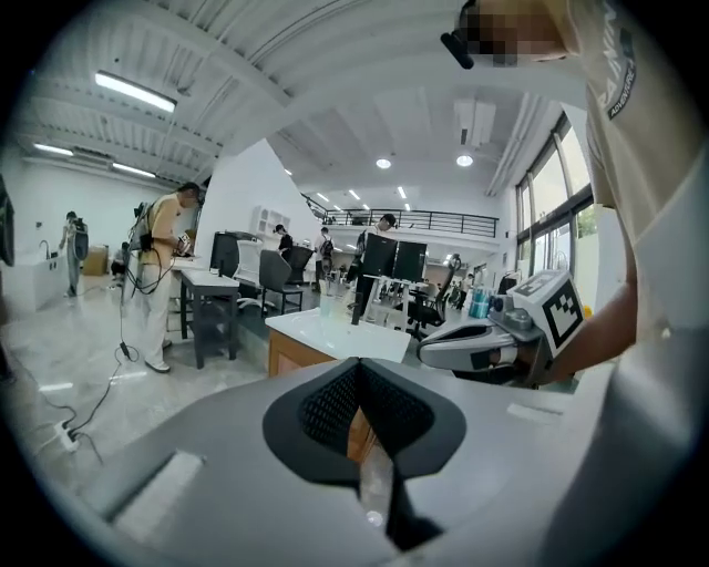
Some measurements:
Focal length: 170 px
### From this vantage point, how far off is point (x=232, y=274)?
2.04 metres

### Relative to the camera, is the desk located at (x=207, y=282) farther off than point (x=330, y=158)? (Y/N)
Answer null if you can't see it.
N

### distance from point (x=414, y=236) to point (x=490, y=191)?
3.18 metres

